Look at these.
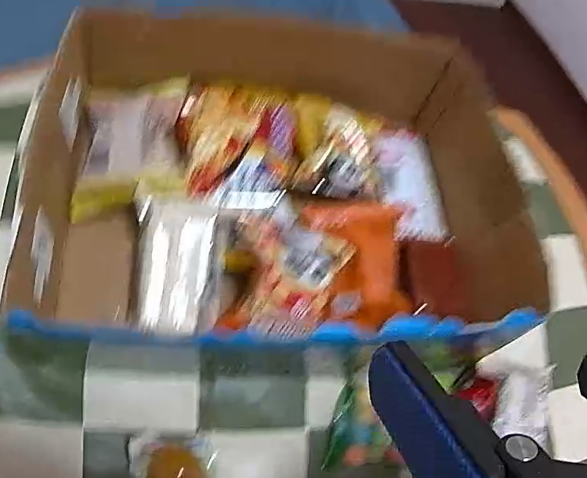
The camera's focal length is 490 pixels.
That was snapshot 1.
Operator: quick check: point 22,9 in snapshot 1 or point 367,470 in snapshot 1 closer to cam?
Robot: Point 367,470 in snapshot 1
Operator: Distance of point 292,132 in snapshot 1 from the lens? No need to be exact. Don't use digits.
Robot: Thirty-eight centimetres
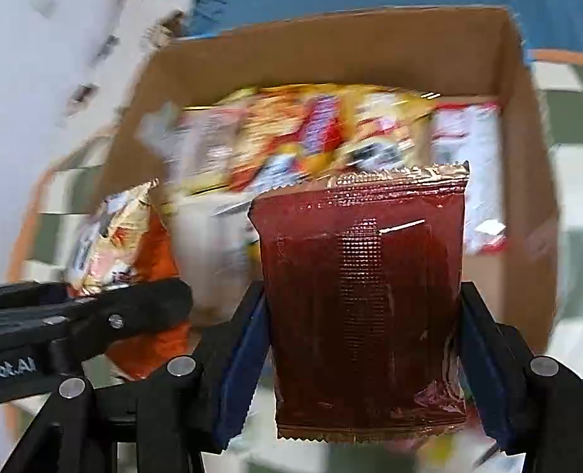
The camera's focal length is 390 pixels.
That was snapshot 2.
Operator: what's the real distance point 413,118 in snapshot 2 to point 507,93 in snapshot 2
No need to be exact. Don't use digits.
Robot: Eight centimetres
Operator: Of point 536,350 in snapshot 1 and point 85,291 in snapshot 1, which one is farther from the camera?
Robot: Point 536,350 in snapshot 1
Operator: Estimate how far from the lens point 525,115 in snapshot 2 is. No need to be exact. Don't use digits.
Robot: Twenty-one centimetres
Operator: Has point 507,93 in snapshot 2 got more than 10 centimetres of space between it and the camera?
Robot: Yes
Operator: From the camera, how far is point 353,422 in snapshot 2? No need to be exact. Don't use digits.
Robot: Eleven centimetres
